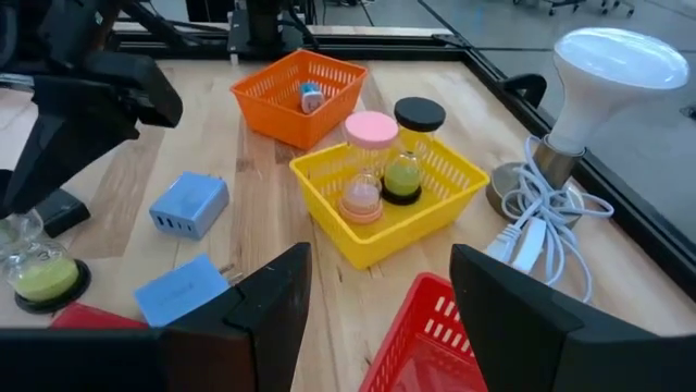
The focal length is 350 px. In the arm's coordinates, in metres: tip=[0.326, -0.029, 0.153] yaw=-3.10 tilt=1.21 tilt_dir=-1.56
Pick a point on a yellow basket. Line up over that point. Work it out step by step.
Yellow basket: at (365, 243)
Where the gripper would land: below the image
Gap right in the image: about 0.011 m
Gap up in the image: about 0.102 m
Image right, in the arm's axes = (cos(yaw), sin(yaw)) = (cos(-3.10), sin(-3.10)) = (-0.999, -0.042)
Image up, in the arm's axes = (-sin(yaw), cos(yaw)) = (0.042, -0.999)
Move = gap right * image right + gap up * image up = 0.011 * (-0.999, -0.042) + 0.102 * (0.042, -0.999) = (-0.007, -0.102) m
New position = tip + move = (0.326, -0.029) + (-0.007, -0.102) = (0.319, -0.131) m
Distance to move = sqrt((-0.007)^2 + (-0.102)^2) = 0.102 m
Lined up to begin with (within 0.02 m)? 0.102 >= 0.02, so no
